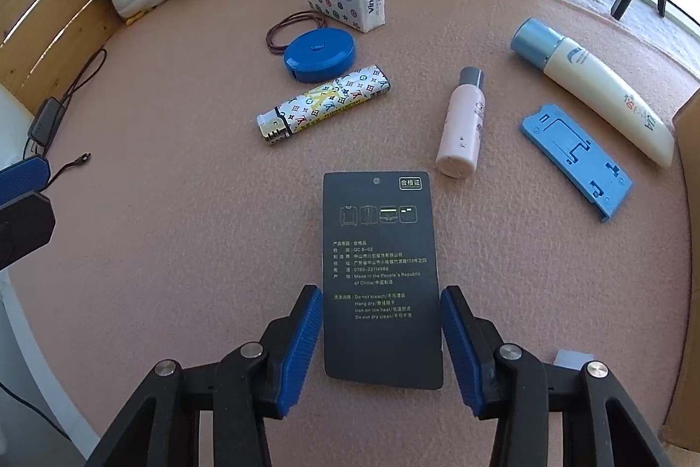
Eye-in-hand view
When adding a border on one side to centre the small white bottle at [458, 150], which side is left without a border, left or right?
left
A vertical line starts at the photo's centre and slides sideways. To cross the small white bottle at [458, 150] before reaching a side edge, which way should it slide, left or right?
right
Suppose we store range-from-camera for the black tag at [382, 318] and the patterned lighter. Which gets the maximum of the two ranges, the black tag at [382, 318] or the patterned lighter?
the patterned lighter
